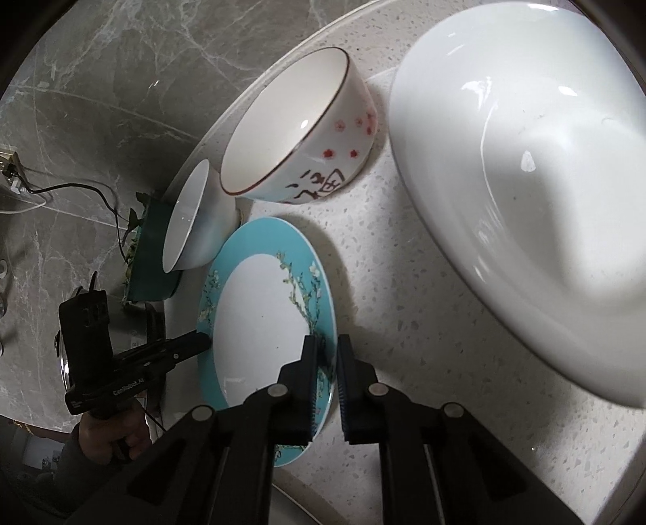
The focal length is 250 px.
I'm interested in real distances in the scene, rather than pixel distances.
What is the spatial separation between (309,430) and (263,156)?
0.586ft

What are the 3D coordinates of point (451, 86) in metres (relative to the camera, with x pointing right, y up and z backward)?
(0.053, 0.080, -0.068)

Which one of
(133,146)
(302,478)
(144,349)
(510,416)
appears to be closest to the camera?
(510,416)

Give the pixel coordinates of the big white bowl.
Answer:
(524, 162)

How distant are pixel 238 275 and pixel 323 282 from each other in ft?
0.374

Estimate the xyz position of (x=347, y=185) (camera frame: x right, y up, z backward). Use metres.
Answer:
(0.016, 0.062, -0.155)

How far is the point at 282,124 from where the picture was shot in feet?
0.541

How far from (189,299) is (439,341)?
1.081ft

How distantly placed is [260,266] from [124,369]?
0.522 ft

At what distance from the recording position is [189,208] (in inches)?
9.92

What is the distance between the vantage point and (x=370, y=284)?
0.132 metres

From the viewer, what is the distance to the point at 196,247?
19.7cm

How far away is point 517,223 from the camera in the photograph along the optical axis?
8.4cm

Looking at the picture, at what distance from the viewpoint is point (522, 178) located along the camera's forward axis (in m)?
0.082

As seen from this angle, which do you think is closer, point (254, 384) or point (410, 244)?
point (410, 244)

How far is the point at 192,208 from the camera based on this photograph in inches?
9.92

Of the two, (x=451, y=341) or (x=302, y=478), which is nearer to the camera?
(x=451, y=341)

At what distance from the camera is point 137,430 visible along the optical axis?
178 millimetres
